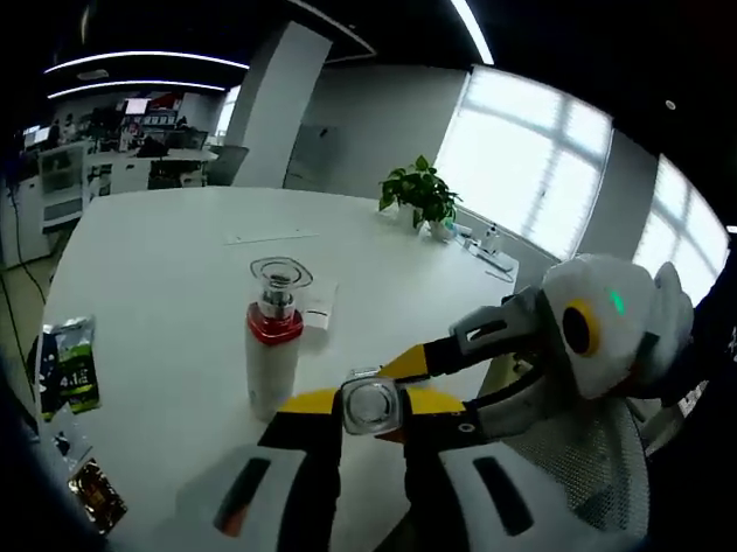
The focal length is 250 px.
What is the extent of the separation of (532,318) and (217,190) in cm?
111.9

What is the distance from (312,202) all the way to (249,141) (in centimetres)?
205.5

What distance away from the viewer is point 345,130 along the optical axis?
3071mm

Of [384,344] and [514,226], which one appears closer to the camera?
[384,344]

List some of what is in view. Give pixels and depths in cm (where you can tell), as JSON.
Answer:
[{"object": "white bottle", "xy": [273, 346], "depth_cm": 16.0}, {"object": "green packet", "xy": [68, 367]}, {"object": "potted plant", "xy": [421, 196], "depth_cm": 110.8}, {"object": "white table", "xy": [159, 254]}, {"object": "flat white packet", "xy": [319, 304], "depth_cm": 38.0}, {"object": "dark packet", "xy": [96, 494]}]

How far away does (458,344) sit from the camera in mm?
144

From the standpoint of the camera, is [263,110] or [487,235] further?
[263,110]

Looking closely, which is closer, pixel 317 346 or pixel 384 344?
pixel 317 346

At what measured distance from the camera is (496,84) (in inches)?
73.76

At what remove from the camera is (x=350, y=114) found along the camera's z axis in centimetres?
300.0

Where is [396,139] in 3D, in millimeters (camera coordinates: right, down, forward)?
(338, -1685, 2697)

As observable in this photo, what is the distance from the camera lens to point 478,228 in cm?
235.6

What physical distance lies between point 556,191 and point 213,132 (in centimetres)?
596.9

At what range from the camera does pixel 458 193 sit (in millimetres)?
2462

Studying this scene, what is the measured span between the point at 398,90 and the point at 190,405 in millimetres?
3543

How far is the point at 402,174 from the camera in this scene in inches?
48.23

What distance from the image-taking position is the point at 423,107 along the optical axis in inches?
95.66

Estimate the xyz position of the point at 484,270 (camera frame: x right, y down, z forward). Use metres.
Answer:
(0.533, -0.028, 1.051)
